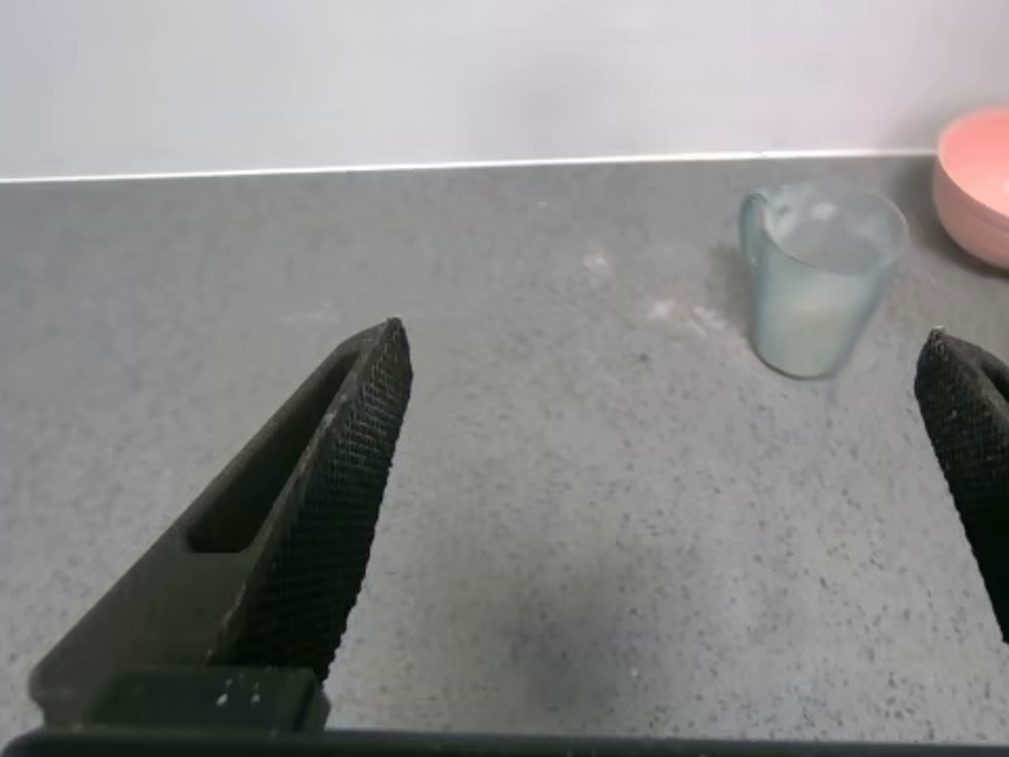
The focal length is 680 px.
The cup at x=816, y=278 has a width of 3.2 inches.
Judging from the image, the cup at x=816, y=278 is about 5.0 inches long.
